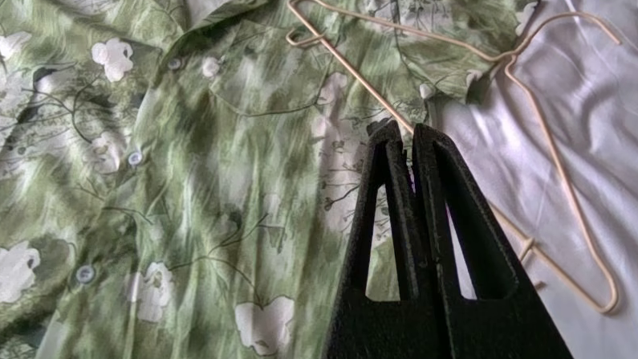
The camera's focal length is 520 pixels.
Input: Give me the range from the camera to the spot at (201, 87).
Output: Maybe 0.480 m.
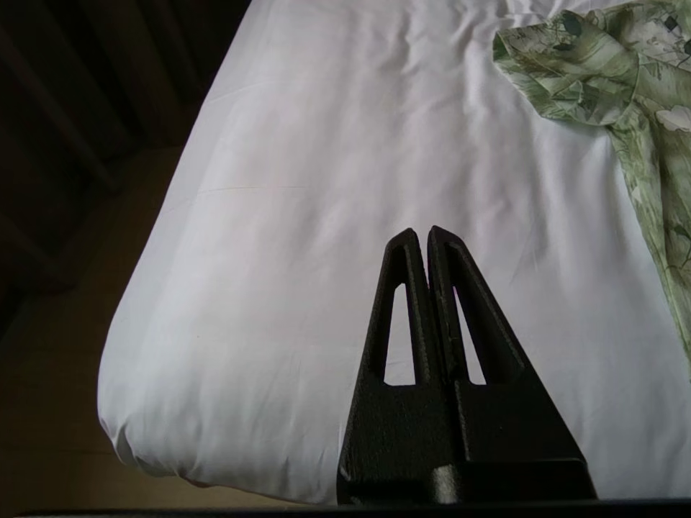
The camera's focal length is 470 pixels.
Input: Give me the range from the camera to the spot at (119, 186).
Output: Maybe 1.375 m.
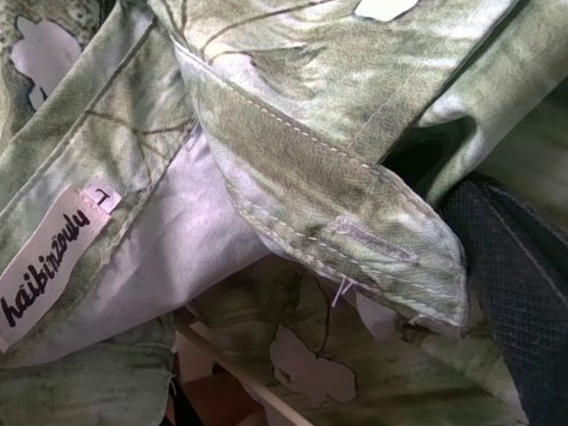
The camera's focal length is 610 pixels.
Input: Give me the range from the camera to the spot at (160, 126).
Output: Maybe 0.159 m.
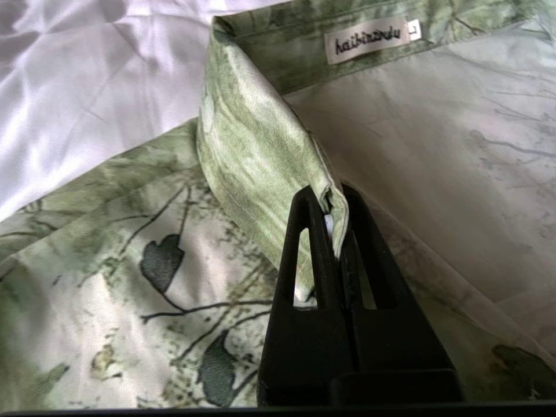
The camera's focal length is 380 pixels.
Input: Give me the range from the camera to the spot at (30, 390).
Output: Maybe 0.127 m.
